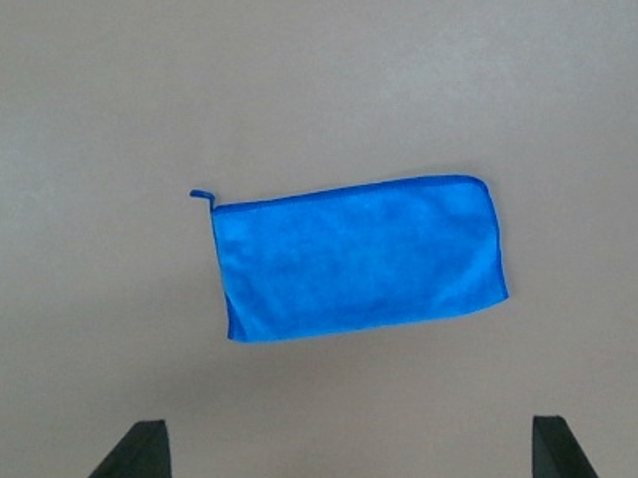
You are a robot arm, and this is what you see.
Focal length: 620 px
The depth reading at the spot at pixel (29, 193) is 27.3 inches.
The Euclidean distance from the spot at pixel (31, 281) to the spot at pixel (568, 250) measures 22.8 inches.
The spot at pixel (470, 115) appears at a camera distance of 24.6 inches.
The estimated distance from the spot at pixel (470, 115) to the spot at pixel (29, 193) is 18.7 inches.
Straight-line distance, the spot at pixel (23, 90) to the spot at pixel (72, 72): 2.2 inches.
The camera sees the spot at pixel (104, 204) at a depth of 27.0 inches.
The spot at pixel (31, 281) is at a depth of 27.8 inches.
